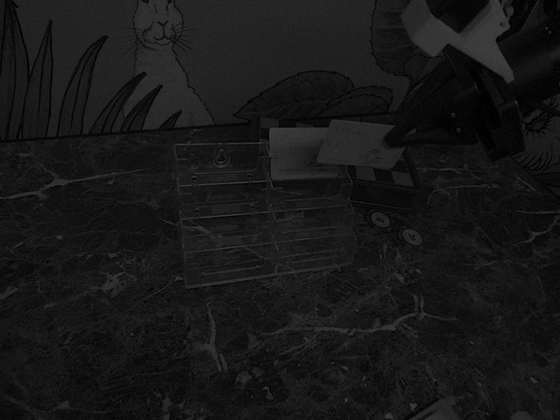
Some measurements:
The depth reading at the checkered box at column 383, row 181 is 52.2 centimeters.
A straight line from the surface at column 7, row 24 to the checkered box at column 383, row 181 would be 49.2 centimeters long.
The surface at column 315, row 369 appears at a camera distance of 36.0 centimeters.
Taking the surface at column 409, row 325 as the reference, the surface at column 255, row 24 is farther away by 15.8 centimeters.
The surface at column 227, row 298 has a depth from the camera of 39.7 centimeters.
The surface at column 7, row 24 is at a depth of 45.5 centimeters.
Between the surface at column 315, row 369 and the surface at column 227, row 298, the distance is 11.2 centimeters.
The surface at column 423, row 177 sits 61.5 centimeters from the camera.
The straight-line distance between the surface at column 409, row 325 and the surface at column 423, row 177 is 27.9 centimeters.
